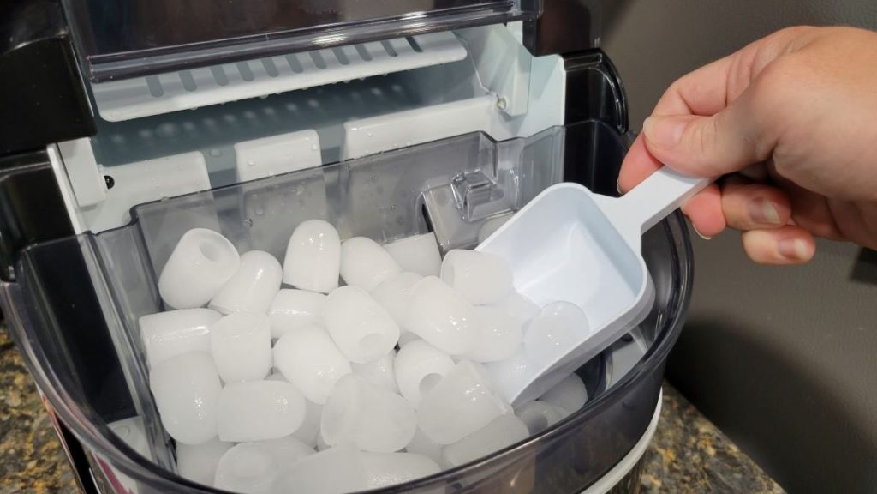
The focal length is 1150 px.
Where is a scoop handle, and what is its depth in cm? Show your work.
Location: (653, 201)
Endpoints: (615, 223), (711, 178)
Size in pixels = √((711 - 615)² + (223 - 178)²) = 106 px
Actual size ≈ 4.0 cm
Depth = focal length × actual size / size in pixels = 1150 × 4.0 / 106 = 43.4 cm
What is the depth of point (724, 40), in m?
0.491
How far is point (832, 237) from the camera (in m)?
0.458
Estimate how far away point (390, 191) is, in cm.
46.4
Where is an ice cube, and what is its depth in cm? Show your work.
Location: (460, 404)
Endpoints: (422, 429), (490, 384)
Size in pixels = √((490 - 422)² + (429 - 384)²) = 82 px
Actual size ≈ 2.8 cm
Depth = focal length × actual size / size in pixels = 1150 × 2.8 / 82 = 39.3 cm
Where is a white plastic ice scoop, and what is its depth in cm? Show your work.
Location: (580, 273)
Endpoints: (506, 397), (664, 167)
Size in pixels = √((664 - 506)² + (397 - 167)²) = 279 px
Actual size ≈ 10.7 cm
Depth = focal length × actual size / size in pixels = 1150 × 10.7 / 279 = 44.1 cm
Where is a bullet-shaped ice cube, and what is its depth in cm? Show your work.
Location: (366, 417)
Endpoints: (324, 406), (414, 429)
Size in pixels = √((414 - 324)² + (429 - 406)²) = 93 px
Actual size ≈ 3.2 cm
Depth = focal length × actual size / size in pixels = 1150 × 3.2 / 93 = 39.6 cm
